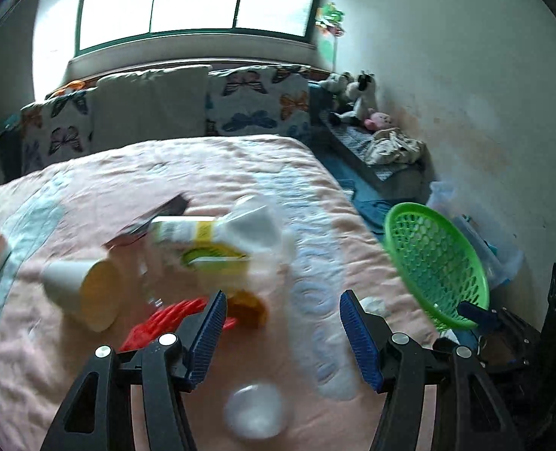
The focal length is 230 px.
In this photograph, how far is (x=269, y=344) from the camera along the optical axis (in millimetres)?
208

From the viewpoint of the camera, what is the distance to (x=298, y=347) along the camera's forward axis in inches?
8.27

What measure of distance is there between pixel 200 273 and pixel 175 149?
356 millimetres

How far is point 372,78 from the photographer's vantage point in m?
1.04

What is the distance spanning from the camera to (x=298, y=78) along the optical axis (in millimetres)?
1063

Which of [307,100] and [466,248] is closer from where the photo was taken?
[466,248]

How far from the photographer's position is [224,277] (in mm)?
209

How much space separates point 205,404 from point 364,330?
6.59 inches

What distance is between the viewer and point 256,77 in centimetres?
97.8

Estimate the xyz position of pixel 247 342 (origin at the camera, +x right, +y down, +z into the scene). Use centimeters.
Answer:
(-3.0, 11.4, 20.6)

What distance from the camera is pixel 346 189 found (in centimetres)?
97.5

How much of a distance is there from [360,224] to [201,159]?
12.64 inches

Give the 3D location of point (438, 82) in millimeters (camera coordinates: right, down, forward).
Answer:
(760, -700, 759)

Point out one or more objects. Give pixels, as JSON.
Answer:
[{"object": "stained wall", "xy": [471, 110]}, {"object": "bright window", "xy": [191, 5]}]

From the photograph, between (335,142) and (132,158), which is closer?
(132,158)

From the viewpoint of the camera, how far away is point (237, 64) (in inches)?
48.21

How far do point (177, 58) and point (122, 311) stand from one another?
1856 mm

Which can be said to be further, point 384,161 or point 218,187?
point 384,161
